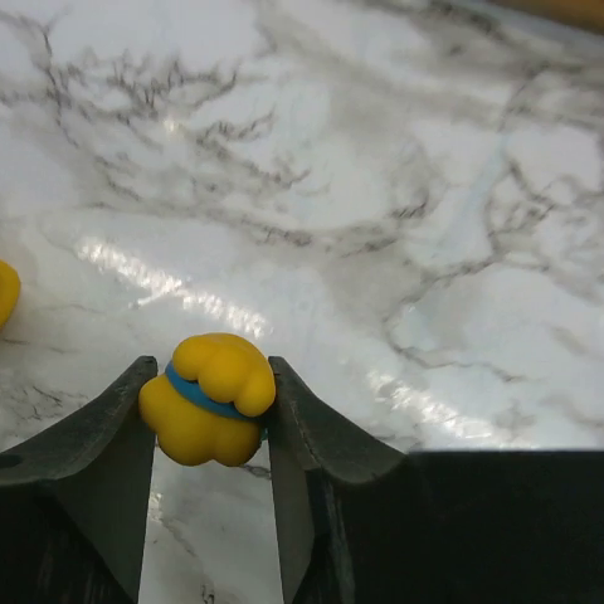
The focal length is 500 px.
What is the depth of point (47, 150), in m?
0.223
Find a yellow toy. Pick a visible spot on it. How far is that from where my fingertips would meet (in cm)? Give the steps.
Where the fingertips would meet: at (212, 370), depth: about 14.9 cm
Yellow toy: at (201, 408), depth: about 11.2 cm
Forward = object depth - fingertip depth = 11.2 - 14.9 = -3.7 cm
Right of the fingertips: about -0.1 cm
Down from the fingertips: about 0.4 cm
Total distance = sqrt(forward^2 + right^2 + down^2) = sqrt((-3.7)^2 + (-0.1)^2 + 0.4^2) = 3.7 cm
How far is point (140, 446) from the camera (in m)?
0.113
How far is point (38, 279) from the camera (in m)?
0.211
